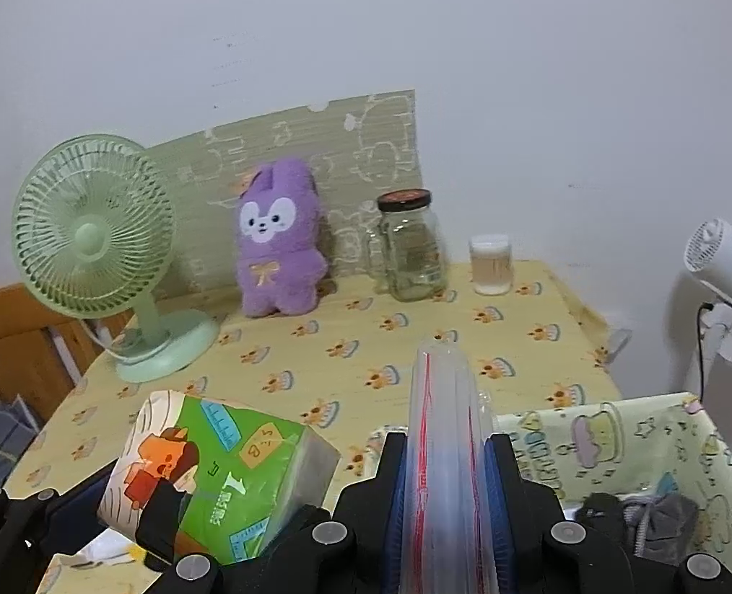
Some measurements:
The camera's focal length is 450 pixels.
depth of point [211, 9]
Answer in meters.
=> Somewhere near 0.557 m.
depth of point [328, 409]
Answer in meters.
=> Somewhere near 0.427 m.
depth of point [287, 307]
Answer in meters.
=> Somewhere near 0.625 m.
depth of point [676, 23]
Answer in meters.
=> Somewhere near 0.472 m.
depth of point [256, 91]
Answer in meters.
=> Somewhere near 0.613 m.
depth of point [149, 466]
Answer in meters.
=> Somewhere near 0.127 m.
